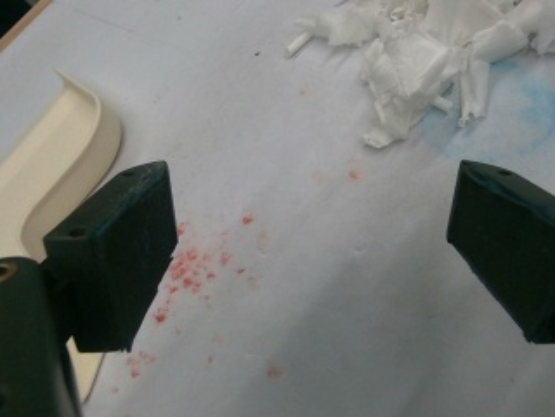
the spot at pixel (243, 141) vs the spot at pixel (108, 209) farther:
The spot at pixel (243, 141)
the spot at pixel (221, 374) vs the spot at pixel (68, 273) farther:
The spot at pixel (221, 374)
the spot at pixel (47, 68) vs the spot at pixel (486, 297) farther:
The spot at pixel (47, 68)
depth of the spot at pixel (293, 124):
165 millimeters
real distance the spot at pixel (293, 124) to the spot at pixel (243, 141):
24 millimeters
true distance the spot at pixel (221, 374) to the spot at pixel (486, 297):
88 millimeters
